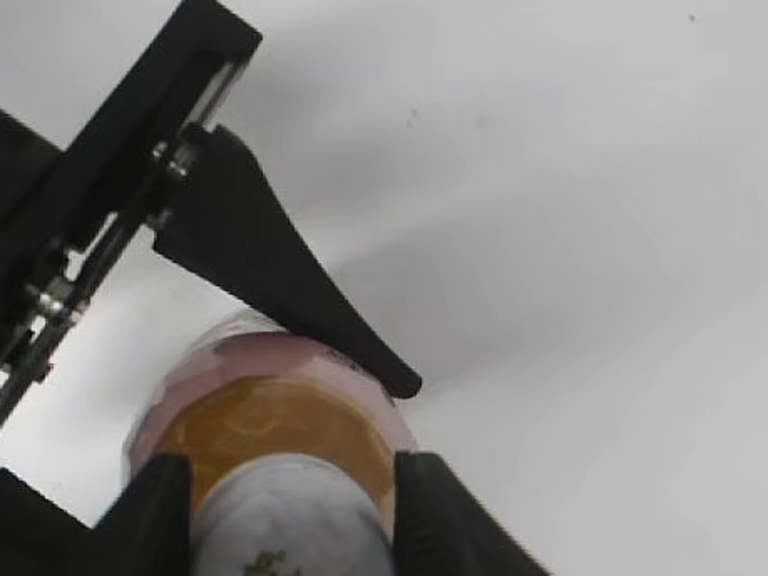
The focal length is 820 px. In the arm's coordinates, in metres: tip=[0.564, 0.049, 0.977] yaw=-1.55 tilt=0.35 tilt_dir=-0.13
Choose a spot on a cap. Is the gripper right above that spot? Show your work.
Cap: pixel (295, 571)
Spot straight below the gripper: (295, 516)
Gap right in the picture ≈ 0.000 m
Gap up in the picture ≈ -0.004 m
Picture right, in the arm's axes = (cos(yaw), sin(yaw)) = (cos(-1.55), sin(-1.55)) = (0.021, -1.000)
Picture up, in the arm's axes = (-sin(yaw), cos(yaw)) = (1.000, 0.021)
Move = gap right × picture right + gap up × picture up = 0.000 × (0.021, -1.000) + (-0.004) × (1.000, 0.021) = (-0.004, 0.000) m
Target = tip + move = (0.564, 0.049) + (-0.004, 0.000) = (0.560, 0.049) m
Length of the move = √((-0.004)² + 0.000²) = 0.004 m
Lined up (within 0.02 m)? 0.004 < 0.02, so yes
